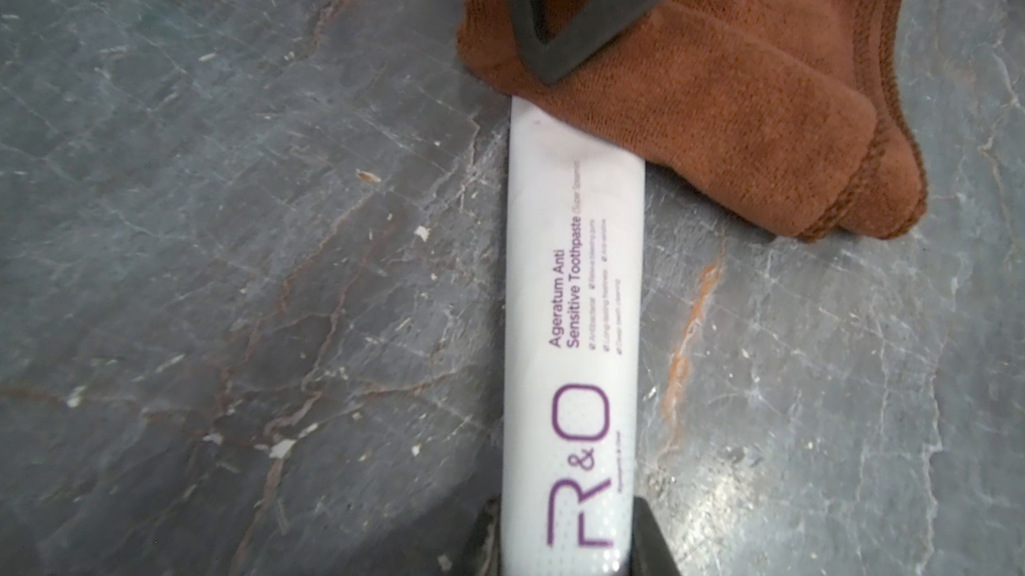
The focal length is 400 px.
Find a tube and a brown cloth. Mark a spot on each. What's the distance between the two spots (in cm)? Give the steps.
Tube: pixel (575, 183), depth ~ 11.7 cm
Brown cloth: pixel (744, 87), depth ~ 11.4 cm
Difference across the image ~ 5.5 cm
Depth difference = 11.7 - 11.4 = 0.3 cm
Total distance = sqrt(difference across the image**2 + depth difference**2) = sqrt(5.5**2 + 0.3**2) = 5.5 cm
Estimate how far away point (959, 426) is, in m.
0.127
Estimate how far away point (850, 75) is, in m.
0.146
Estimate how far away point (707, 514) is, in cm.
10.6
